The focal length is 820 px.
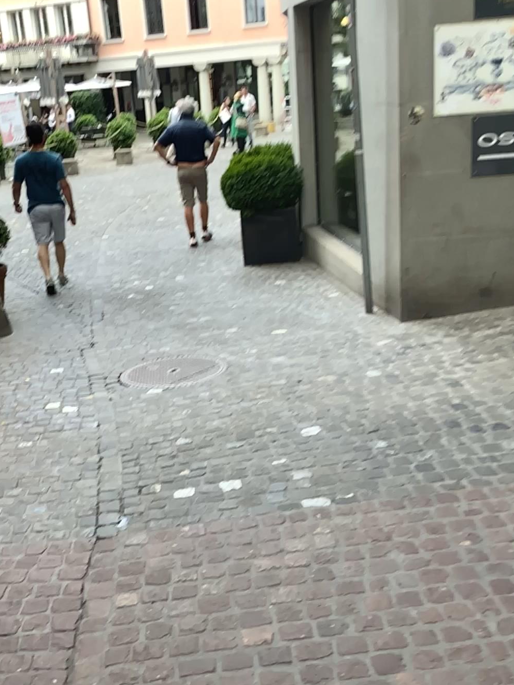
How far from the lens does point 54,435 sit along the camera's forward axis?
4.48 meters

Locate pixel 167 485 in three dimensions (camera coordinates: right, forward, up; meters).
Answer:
(-0.42, 3.84, -0.67)

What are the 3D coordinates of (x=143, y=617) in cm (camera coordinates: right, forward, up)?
(-38, 279, -93)

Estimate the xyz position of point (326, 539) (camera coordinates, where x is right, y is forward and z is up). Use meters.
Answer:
(0.27, 3.21, -0.76)

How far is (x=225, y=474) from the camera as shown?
154 inches

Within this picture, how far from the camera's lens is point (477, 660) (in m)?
2.43

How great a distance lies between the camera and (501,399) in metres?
4.34

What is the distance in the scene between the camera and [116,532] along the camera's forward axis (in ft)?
11.3

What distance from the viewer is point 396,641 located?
2.55m

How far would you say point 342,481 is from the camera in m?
3.71

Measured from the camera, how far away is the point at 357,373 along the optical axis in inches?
194

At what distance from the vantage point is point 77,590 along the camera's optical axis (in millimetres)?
2979
